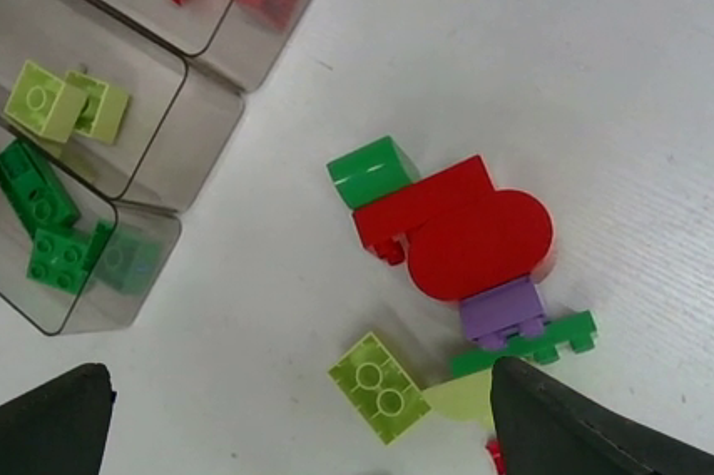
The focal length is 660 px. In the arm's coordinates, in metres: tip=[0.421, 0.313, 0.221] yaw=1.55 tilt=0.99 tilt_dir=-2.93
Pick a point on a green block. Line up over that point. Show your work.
Green block: at (373, 380)
Spot straight below the gripper: (441, 355)
Gap right in the picture ≈ -0.030 m
Gap up in the picture ≈ -0.011 m
Picture right, in the arm's axes = (cos(yaw), sin(yaw)) = (cos(1.55), sin(1.55)) = (0.021, 1.000)
Picture up, in the arm's axes = (-sin(yaw), cos(yaw)) = (-1.000, 0.021)
Move = gap right × picture right + gap up × picture up = -0.030 × (0.021, 1.000) + (-0.011) × (-1.000, 0.021) = (0.010, -0.030) m
New position = tip + move = (0.421, 0.313) + (0.010, -0.030) = (0.431, 0.283) m
Distance to move = √(0.010² + (-0.030)²) = 0.032 m
Lined up before moving (within 0.02 m)? 0.032 ≥ 0.02, so no
